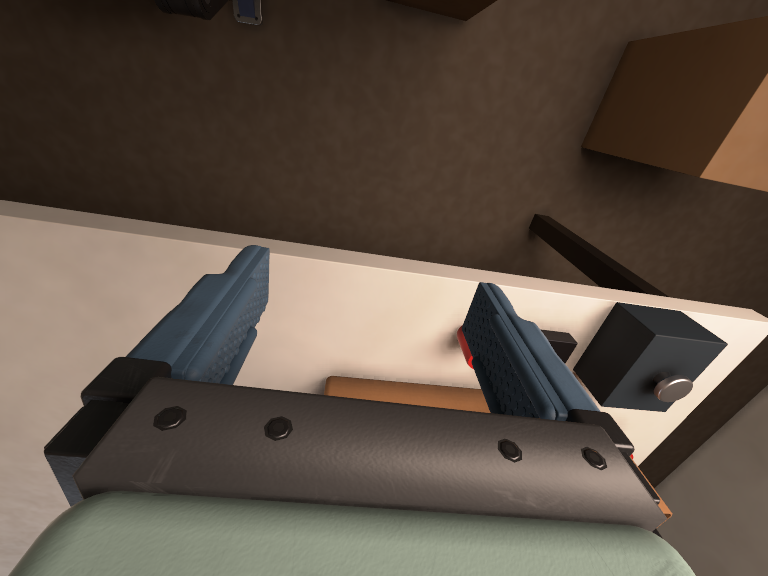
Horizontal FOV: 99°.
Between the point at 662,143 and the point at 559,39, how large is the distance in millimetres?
439

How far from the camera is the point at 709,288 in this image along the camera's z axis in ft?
4.88

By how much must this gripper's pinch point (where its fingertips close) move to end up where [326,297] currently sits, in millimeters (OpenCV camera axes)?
(-87, 14, 370)

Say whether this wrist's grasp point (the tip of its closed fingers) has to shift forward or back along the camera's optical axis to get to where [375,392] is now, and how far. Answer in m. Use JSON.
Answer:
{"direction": "forward", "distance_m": 0.440}

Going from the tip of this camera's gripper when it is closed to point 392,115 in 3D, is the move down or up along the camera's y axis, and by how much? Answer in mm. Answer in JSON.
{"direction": "up", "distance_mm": 556}

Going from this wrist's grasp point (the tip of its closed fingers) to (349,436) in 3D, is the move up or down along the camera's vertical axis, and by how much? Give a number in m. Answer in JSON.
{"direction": "down", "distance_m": 0.025}

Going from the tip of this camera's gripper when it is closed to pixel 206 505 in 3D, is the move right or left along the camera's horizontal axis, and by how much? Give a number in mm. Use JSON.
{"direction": "left", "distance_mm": 20}

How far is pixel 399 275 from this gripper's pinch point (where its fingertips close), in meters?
0.36

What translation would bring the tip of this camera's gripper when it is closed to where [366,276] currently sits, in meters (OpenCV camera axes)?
(-0.022, -0.019, 0.355)

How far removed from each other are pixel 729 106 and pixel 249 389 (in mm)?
1066

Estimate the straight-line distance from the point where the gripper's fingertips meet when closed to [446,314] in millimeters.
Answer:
419

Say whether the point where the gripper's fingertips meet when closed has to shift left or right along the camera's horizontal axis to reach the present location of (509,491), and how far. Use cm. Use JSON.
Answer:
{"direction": "right", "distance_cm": 2.6}

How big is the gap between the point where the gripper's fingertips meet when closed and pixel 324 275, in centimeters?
36.1

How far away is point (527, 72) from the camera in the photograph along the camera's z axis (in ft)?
3.33

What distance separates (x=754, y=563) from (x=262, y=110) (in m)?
3.31

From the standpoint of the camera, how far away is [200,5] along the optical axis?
565mm

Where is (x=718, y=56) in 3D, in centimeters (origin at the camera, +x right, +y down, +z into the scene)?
(74.4, -51.5, 72.9)

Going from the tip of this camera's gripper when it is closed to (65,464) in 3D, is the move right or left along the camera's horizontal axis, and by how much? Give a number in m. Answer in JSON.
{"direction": "left", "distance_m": 0.051}

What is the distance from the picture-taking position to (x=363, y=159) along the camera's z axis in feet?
3.67

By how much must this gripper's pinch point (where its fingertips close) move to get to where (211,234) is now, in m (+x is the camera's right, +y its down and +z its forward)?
(-0.256, -0.082, 0.341)
